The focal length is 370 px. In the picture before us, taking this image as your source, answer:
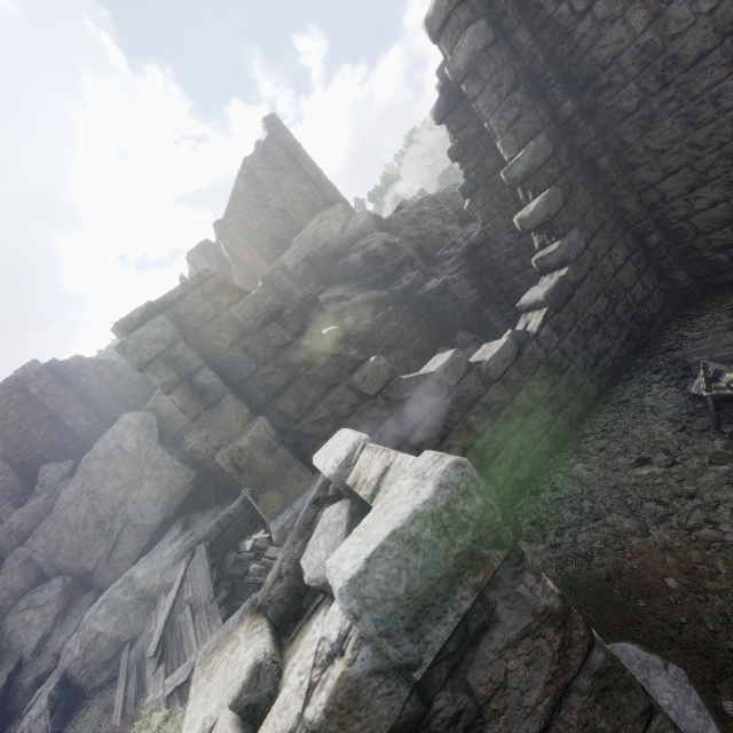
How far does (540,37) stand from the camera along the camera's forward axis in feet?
23.6

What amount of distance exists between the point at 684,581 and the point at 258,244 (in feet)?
97.9

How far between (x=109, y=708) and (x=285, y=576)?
499 inches

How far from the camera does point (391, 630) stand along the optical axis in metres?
0.87

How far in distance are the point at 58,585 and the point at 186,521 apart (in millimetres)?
6304

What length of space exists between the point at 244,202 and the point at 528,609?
32.4 meters

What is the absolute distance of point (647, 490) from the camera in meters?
5.03

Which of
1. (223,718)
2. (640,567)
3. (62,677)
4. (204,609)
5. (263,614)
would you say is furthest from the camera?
(62,677)

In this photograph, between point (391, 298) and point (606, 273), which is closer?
point (606, 273)

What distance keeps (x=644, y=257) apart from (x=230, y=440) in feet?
30.4

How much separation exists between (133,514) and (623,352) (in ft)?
68.2

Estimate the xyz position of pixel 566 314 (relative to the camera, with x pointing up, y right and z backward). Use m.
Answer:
(1.04, 4.00, -7.33)

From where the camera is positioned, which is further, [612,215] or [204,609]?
[204,609]

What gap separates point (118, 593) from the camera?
42.1ft

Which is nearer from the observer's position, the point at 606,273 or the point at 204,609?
the point at 606,273

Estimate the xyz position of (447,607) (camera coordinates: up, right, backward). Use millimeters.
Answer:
(-607, 203, -922)

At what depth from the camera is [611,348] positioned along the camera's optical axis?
763cm

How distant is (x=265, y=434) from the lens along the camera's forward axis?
473 cm

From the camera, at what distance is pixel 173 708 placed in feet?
25.8

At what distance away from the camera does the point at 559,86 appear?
7305 mm

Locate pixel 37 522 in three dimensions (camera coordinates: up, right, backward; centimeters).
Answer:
(-816, -1720, -1914)

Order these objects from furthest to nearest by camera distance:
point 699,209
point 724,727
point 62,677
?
point 62,677
point 699,209
point 724,727

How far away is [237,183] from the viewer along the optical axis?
28719mm
